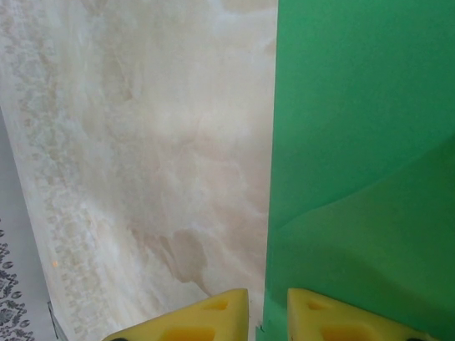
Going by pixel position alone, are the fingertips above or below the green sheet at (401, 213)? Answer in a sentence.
In the photo, the fingertips are below the green sheet at (401, 213).
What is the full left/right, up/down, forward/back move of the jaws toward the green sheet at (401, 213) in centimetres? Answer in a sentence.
Along the gripper's own axes, the green sheet is offset from the fingertips by 2.5 cm to the right, 3.9 cm up and 1.4 cm back.
